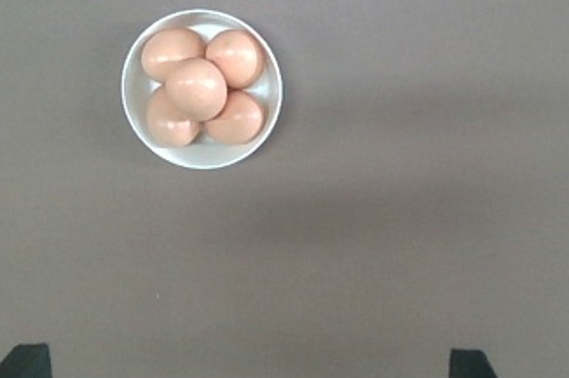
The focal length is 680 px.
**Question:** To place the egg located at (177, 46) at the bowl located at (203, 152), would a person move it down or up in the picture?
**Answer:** down

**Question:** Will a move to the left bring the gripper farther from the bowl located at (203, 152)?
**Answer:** no

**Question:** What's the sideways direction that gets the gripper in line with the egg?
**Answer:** left

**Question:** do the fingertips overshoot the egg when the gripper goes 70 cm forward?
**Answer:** yes

